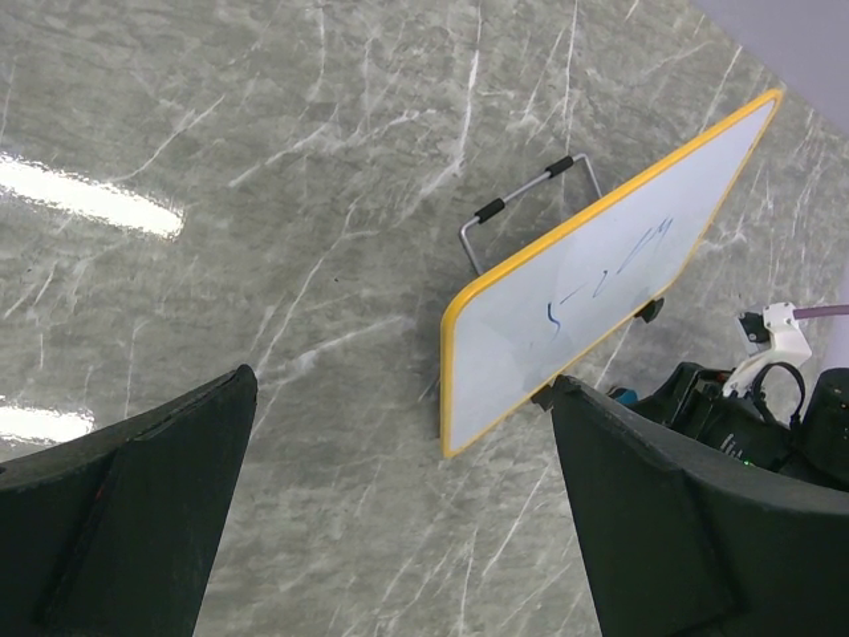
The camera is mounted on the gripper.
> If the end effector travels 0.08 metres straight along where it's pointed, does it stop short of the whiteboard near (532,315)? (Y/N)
Y
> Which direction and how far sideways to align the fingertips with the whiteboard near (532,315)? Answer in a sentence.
It's 0.073 metres to the right.
